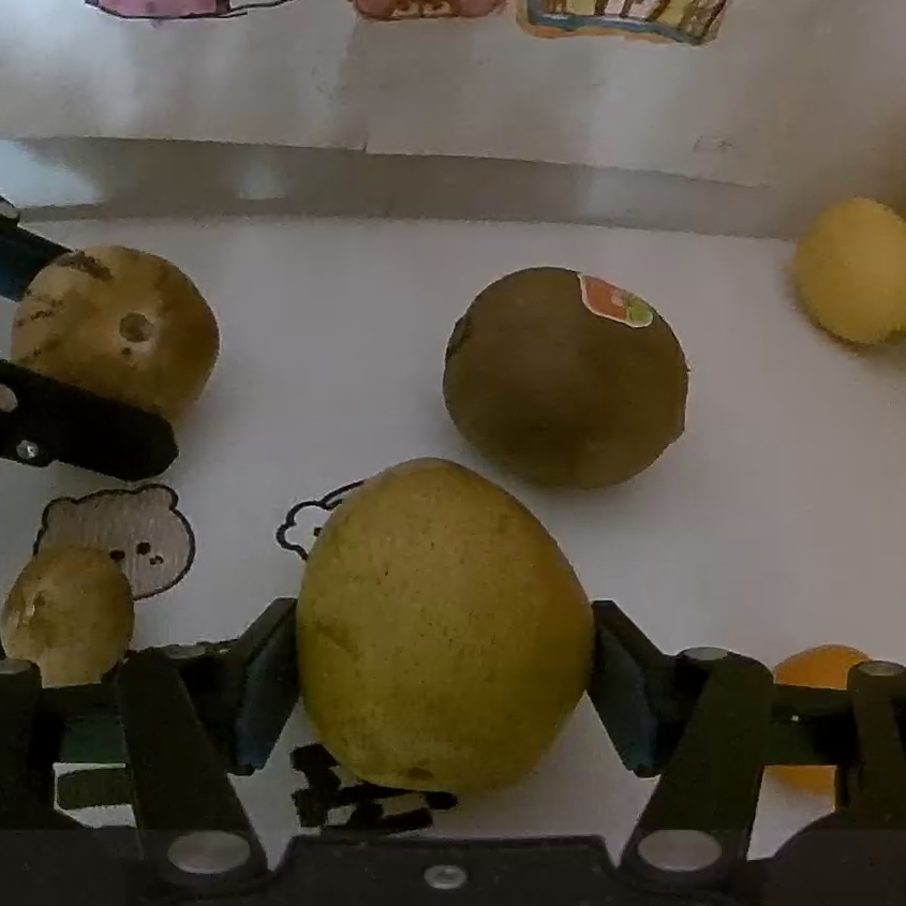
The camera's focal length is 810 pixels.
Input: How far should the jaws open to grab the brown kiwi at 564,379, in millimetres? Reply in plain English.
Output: 62 mm
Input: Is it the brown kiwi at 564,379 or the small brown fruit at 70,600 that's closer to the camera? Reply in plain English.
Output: That would be the small brown fruit.
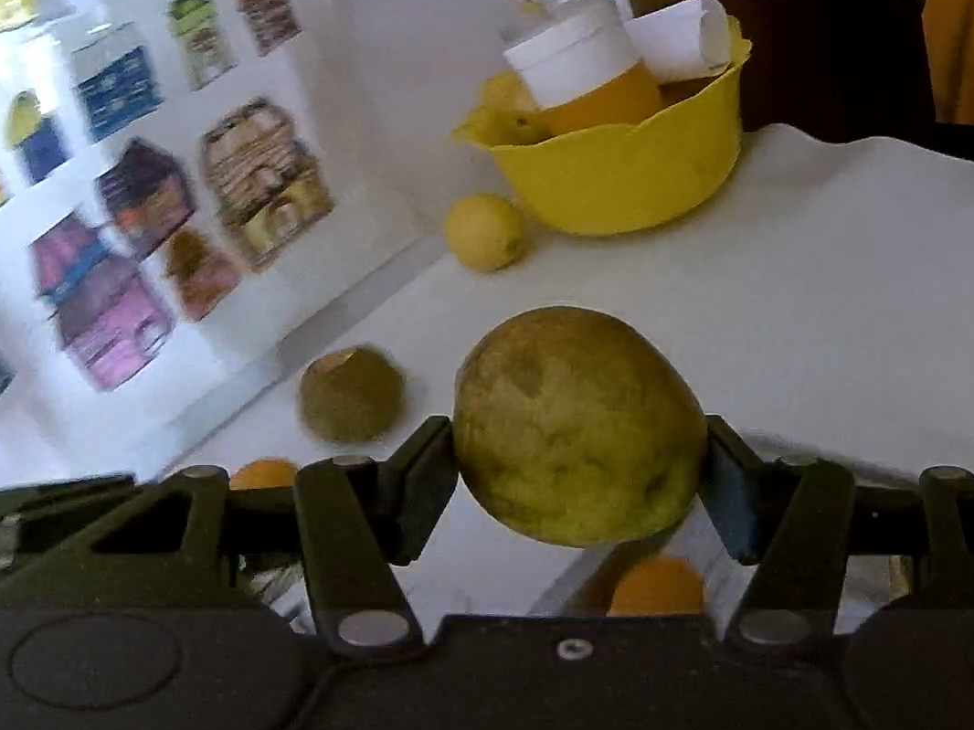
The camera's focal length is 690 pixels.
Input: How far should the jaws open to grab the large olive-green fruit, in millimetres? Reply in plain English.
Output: 47 mm
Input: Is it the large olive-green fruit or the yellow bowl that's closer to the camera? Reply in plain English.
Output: That would be the large olive-green fruit.
